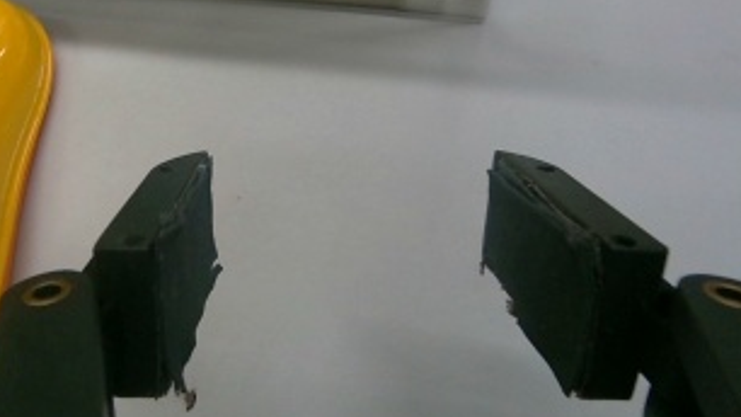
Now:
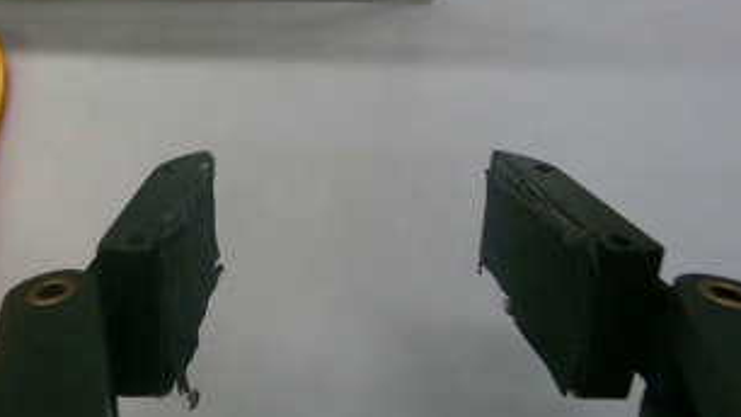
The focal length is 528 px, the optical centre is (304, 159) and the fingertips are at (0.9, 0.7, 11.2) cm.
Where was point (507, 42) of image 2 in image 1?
[557, 69]
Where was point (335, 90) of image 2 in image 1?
[381, 105]
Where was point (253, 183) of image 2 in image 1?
[278, 188]
